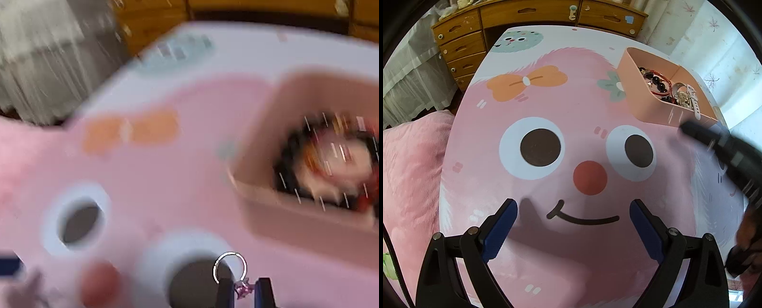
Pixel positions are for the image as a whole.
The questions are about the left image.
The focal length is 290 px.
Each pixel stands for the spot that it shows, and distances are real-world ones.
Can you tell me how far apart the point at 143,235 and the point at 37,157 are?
0.438 meters

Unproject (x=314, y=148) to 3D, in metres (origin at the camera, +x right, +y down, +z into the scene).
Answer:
(0.089, -0.006, 0.197)

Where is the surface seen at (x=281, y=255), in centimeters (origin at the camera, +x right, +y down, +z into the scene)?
(5.3, 5.8, 15.7)

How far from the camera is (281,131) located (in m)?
0.199

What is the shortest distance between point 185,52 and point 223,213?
25.9cm

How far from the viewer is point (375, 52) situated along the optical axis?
295mm

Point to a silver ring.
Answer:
(230, 270)

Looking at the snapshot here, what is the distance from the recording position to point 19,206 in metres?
0.258

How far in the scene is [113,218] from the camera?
211 mm

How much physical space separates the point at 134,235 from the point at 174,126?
11.0cm

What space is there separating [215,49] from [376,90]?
0.737ft

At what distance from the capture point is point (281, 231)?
149 mm

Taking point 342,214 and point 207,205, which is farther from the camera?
point 207,205

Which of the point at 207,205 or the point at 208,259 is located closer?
the point at 208,259

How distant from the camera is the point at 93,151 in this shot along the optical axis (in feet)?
0.906

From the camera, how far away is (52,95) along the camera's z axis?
146.7 centimetres

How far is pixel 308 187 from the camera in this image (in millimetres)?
179

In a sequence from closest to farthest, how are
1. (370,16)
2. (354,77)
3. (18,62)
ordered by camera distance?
1. (354,77)
2. (370,16)
3. (18,62)
